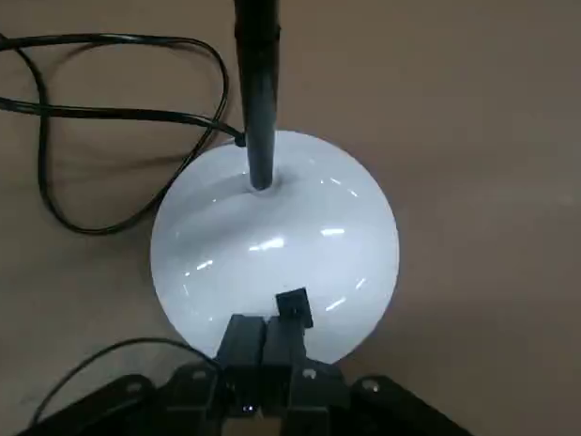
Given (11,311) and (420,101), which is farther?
(420,101)

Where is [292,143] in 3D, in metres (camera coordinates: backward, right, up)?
(-0.216, 0.001, 0.044)

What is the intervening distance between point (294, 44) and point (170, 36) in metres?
0.083

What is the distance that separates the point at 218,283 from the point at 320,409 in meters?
0.119

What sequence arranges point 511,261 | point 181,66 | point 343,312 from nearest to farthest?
1. point 343,312
2. point 511,261
3. point 181,66

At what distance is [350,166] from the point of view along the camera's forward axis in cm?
21.5

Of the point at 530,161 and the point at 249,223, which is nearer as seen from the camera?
the point at 249,223

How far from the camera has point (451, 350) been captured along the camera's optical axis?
0.201 meters

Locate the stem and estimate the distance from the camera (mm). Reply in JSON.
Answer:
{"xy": [259, 94], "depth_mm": 110}

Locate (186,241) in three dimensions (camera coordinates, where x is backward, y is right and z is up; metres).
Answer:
(-0.201, -0.058, -0.013)

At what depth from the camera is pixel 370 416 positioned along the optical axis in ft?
0.305

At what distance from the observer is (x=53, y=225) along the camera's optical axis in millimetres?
208

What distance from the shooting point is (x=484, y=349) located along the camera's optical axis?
20.2 cm

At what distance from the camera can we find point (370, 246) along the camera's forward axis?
20.3cm

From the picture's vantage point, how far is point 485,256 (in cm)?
21.5

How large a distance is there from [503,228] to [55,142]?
10.97 inches

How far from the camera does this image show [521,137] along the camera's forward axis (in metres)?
0.236

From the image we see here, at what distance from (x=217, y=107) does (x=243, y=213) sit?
0.254 ft

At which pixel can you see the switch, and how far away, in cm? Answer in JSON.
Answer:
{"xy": [294, 306], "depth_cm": 17.1}
